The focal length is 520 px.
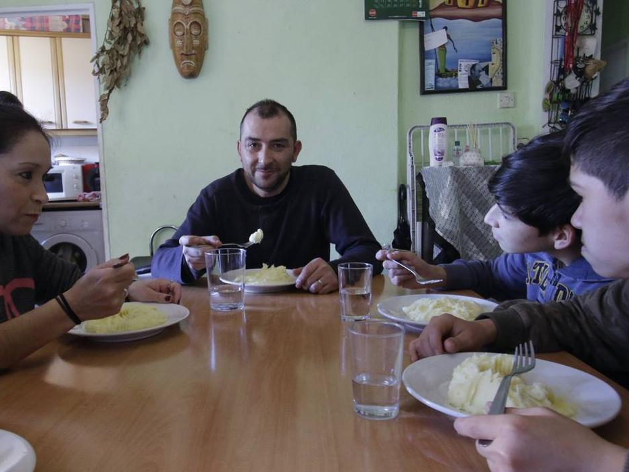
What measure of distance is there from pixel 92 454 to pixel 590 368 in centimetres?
82

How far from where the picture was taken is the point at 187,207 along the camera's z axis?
3.67 meters

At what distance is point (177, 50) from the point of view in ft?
11.4

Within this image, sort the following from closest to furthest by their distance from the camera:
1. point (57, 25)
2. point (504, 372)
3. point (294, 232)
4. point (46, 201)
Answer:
point (504, 372)
point (46, 201)
point (294, 232)
point (57, 25)

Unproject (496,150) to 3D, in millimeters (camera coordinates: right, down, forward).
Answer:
(1236, -582, 3666)

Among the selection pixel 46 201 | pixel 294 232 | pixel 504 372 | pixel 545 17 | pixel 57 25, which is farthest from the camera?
pixel 57 25

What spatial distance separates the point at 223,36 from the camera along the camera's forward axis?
3.53 metres

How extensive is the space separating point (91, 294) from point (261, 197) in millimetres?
1312

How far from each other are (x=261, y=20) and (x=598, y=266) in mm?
3166

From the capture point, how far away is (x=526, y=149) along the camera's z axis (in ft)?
4.61

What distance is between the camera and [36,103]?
5.29m

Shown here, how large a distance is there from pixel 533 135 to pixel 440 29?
942 mm

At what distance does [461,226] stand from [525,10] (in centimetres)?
162

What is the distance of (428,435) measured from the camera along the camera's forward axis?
2.28ft

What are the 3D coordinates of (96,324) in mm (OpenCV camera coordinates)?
(-465, 190, 1093)

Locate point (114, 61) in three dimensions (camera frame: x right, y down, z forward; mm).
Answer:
(-1352, -1176, 3464)

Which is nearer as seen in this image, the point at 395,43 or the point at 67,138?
the point at 395,43

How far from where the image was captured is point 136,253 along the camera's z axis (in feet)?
12.4

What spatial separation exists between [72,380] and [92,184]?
450cm

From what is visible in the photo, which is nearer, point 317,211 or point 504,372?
point 504,372

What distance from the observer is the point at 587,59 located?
3500 mm

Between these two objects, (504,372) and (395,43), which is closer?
(504,372)

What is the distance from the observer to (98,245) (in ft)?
13.8
